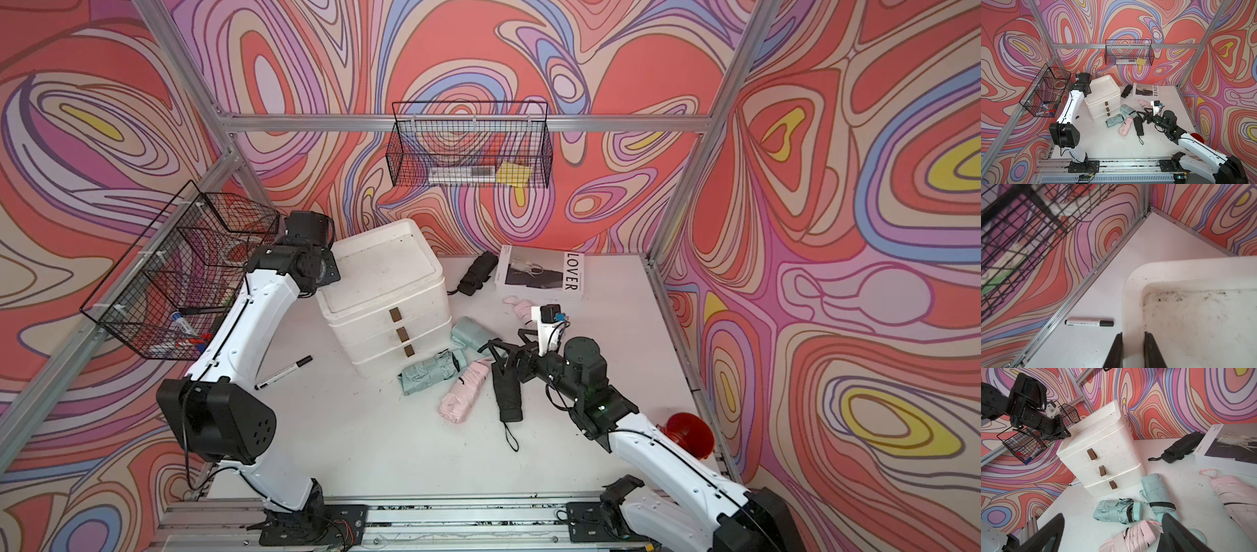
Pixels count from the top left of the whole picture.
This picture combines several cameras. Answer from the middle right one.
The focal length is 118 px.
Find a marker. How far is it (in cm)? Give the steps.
Pixel: (1089, 323)
Edge pixels: (1064, 321), (1113, 323)
Span in pixels = √((1113 - 1064)² + (323 - 321)²) = 49 px
True span ≈ 14.4 cm
Distance from the camera = focal length × true span / span in pixels = 118 × 14.4 / 49 = 34.7 cm
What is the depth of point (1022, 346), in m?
0.38
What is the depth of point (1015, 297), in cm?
27.1
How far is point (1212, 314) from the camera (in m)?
0.11
